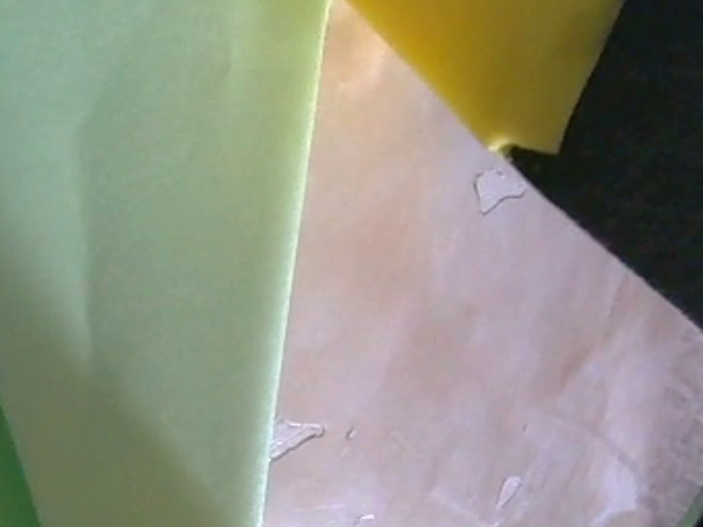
Query: So how far away from us is the paper seen at (106, 246) in this picture? No need to be exact. Spell it out.
Result: seven centimetres
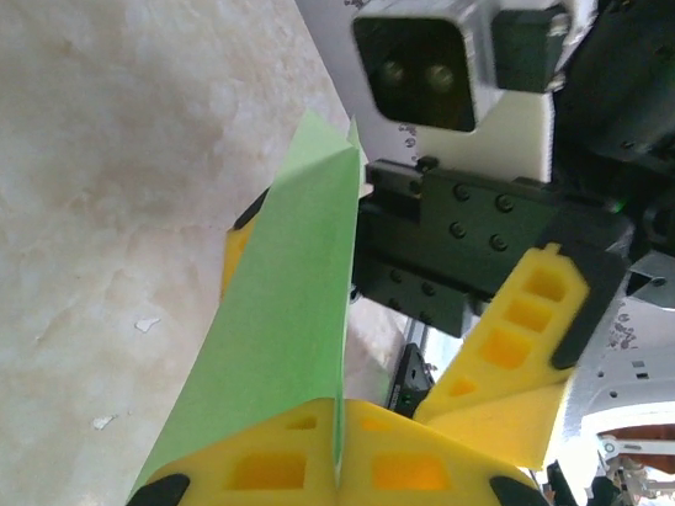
Query: So how far away from us is the spot at pixel (382, 302) in this picture? No need to be exact. Spell it out.
Result: twenty-two centimetres
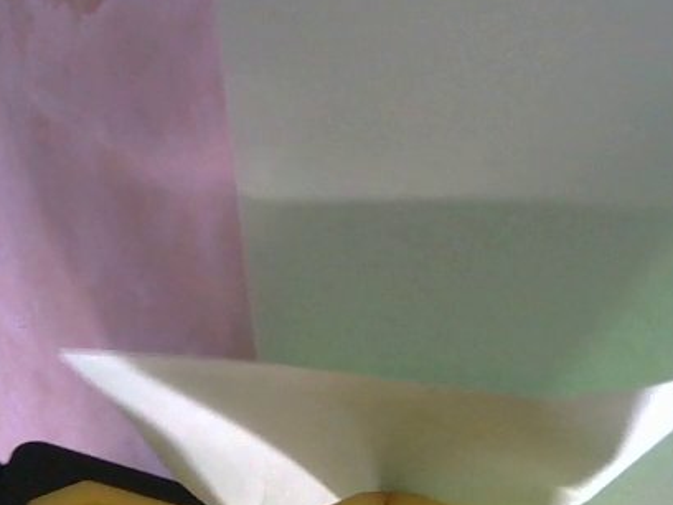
Query: So how far away from us is the spot at pixel (282, 466) in this picture? No need to be exact. Spell it out.
Result: eleven centimetres
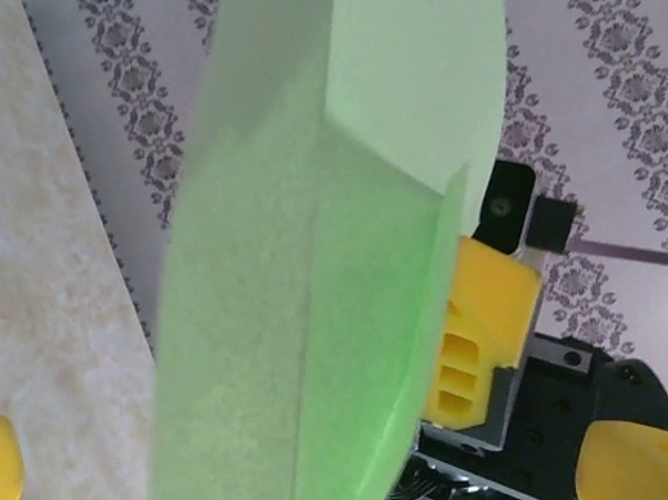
Query: So how far away from us is the spot at pixel (622, 341) in this picture? No need to be exact. Spell it out.
Result: seventy centimetres
